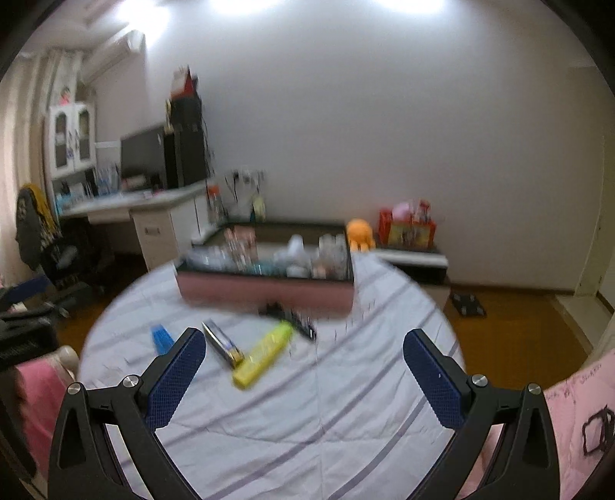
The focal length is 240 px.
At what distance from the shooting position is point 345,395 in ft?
0.71

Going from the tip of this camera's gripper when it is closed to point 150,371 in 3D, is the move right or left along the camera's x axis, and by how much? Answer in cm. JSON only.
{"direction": "left", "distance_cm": 5.7}

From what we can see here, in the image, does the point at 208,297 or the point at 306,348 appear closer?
the point at 306,348

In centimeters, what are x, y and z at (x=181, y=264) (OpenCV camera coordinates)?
(-20.1, 0.2, 35.9)

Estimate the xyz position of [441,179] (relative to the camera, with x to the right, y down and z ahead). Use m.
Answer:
(0.904, -0.546, 1.284)

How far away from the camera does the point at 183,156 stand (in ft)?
3.79

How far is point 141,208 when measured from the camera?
105.8 cm

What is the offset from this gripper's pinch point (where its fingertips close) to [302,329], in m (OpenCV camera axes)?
(-0.001, 0.048, 0.172)

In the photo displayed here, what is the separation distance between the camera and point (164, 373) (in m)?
0.07

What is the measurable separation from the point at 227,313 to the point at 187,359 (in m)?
0.26

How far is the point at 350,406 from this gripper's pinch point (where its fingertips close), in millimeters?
140

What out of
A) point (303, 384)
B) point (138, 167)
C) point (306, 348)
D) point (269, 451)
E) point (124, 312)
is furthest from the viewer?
point (138, 167)

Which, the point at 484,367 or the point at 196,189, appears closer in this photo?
the point at 484,367

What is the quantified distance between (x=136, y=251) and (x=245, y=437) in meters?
2.43

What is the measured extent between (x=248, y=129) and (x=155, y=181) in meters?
0.78

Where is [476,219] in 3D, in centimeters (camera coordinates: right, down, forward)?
(124.9, -31.6, 134.9)

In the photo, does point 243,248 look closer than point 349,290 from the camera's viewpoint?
No

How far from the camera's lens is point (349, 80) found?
109.1 cm

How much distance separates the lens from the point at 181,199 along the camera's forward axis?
1147 mm

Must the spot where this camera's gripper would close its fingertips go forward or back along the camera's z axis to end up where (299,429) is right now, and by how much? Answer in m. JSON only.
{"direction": "forward", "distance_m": 0.055}

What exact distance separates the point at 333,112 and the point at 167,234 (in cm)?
117.8

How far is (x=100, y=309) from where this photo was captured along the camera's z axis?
4.273 feet

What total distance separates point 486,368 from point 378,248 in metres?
0.96

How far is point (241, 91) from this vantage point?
1.19 m

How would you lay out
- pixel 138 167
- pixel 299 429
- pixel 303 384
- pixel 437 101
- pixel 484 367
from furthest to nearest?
pixel 138 167
pixel 437 101
pixel 484 367
pixel 303 384
pixel 299 429

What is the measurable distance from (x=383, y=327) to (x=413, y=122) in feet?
4.57

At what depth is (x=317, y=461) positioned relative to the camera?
0.15m
